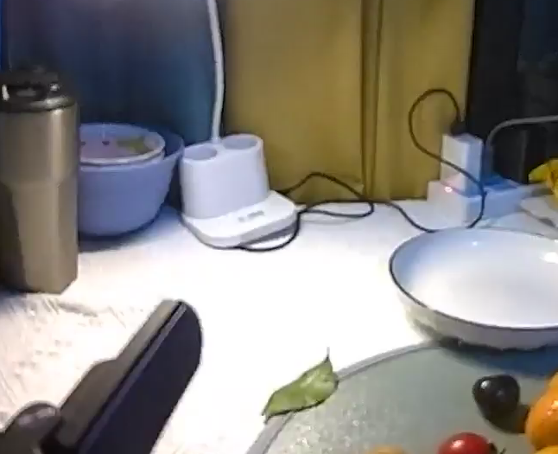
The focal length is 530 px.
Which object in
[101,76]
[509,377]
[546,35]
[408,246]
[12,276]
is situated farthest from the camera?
[546,35]

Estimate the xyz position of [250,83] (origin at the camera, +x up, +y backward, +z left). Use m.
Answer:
(0.147, -0.540, 0.033)

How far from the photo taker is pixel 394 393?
308 millimetres

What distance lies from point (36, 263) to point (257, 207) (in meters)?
0.236

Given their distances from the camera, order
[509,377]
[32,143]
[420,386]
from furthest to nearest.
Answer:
1. [32,143]
2. [420,386]
3. [509,377]

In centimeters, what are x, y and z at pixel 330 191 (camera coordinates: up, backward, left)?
(4.1, -61.0, -5.9)

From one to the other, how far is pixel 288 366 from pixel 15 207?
0.746ft

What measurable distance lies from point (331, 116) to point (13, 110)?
1.096ft

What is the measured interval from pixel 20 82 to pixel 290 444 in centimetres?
29.8

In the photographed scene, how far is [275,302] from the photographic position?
415 mm

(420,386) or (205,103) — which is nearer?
(420,386)

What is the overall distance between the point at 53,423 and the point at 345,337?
12.06 inches

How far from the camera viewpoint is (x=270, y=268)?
0.465 meters

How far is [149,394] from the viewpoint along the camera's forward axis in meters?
0.096

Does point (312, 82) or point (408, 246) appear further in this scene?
point (312, 82)

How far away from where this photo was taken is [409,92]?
1.811 ft

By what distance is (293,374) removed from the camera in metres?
0.332

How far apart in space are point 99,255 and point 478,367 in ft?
1.099

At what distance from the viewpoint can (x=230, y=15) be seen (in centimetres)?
50.7

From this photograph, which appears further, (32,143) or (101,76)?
(101,76)

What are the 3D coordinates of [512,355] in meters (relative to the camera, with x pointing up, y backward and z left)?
(-0.092, -0.330, -0.154)

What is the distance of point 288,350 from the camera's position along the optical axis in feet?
1.171

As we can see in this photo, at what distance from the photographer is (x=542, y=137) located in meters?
0.549
